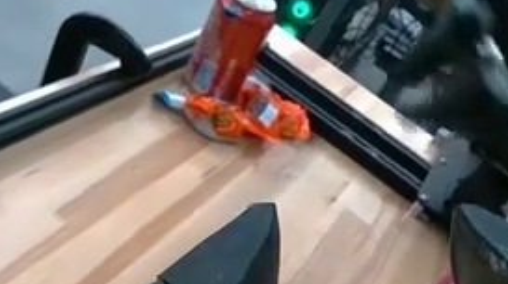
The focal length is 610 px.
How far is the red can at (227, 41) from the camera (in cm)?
63.0
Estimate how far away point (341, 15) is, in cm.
192.3
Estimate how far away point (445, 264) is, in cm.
64.6
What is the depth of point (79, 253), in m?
0.440
